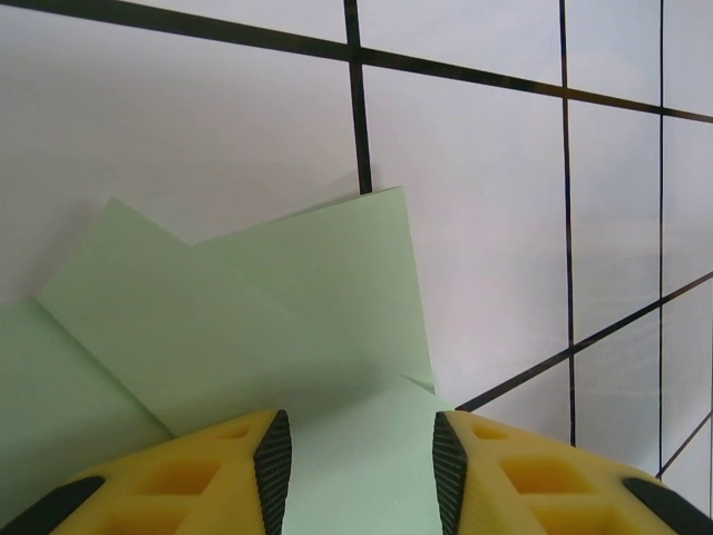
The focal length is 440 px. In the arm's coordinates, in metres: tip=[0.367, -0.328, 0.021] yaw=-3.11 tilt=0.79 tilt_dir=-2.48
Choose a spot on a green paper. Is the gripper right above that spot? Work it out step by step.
Green paper: pixel (335, 262)
Going straight down, the gripper lands at: (326, 413)
Gap right in the image ≈ 0.002 m
Gap up in the image ≈ 0.036 m
Image right, in the arm's axes = (cos(yaw), sin(yaw)) = (cos(-3.11), sin(-3.11)) = (-1.000, -0.032)
Image up, in the arm's axes = (-sin(yaw), cos(yaw)) = (0.032, -1.000)
Move = gap right × image right + gap up × image up = 0.002 × (-1.000, -0.032) + 0.036 × (0.032, -1.000) = (-0.001, -0.036) m
New position = tip + move = (0.367, -0.328) + (-0.001, -0.036) = (0.366, -0.364) m
Length of the move = √((-0.001)² + (-0.036)²) = 0.036 m
Lined up (within 0.02 m)? 0.036 ≥ 0.02, so no
